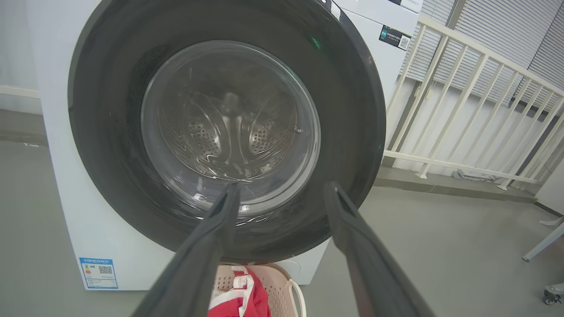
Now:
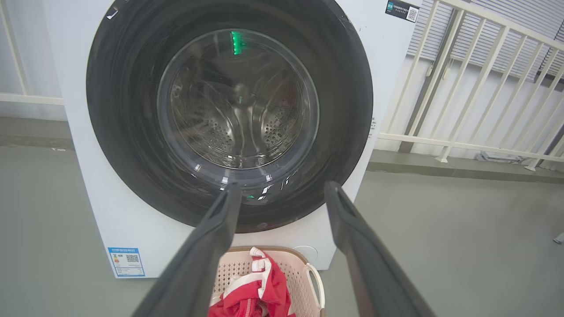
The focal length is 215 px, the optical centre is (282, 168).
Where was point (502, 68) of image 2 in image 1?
[480, 92]
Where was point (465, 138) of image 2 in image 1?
[444, 156]
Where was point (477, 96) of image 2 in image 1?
[457, 117]
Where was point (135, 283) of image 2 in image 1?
[107, 295]
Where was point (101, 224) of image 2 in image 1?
[72, 233]
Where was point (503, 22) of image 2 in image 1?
[483, 50]
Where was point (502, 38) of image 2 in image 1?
[482, 65]
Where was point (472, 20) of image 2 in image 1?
[455, 46]
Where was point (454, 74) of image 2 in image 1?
[437, 95]
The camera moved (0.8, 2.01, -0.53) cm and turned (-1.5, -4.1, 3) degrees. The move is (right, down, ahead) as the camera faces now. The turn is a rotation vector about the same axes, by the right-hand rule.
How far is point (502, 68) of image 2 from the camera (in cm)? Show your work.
In image 1: (480, 92)
Lens distortion: too large to triangulate
Depth ~ 133.7 cm
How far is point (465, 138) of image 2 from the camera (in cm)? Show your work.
In image 1: (444, 156)
Lens distortion: small
Corrected for the turn = (444, 156) rotated by (1.5, 4.1, -3) degrees = (469, 140)
Disparity in x = 469 - 465 = 4 px, too small to triangulate
Depth ~ 155.5 cm
